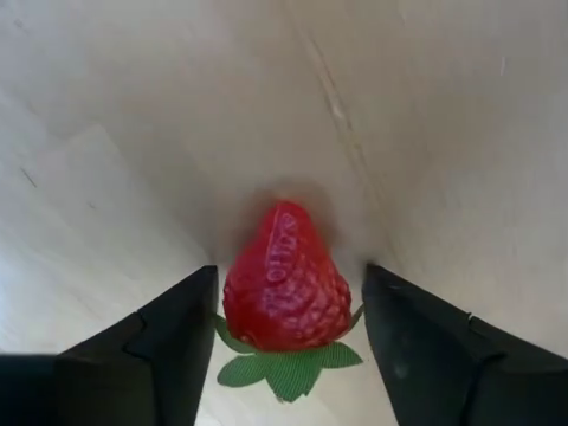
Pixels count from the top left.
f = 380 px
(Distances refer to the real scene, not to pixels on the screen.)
How far is it from point [483, 207] over to point [312, 199]?
Answer:
4.1 cm
How far is it from point [276, 308] over to point [102, 124]?
Answer:
5.7 cm
How far is it from point [531, 217] over to point [402, 307]?
Answer:
4.4 cm
Which one is more distant from the lens: point [134, 257] or point [402, 307]?
Answer:
Point [134, 257]
Quick sanity check: point [276, 308] more than 20 cm out from the camera?
Answer:
No
Give the depth of point [312, 199] relative to the camera.
Answer:
9.4 cm
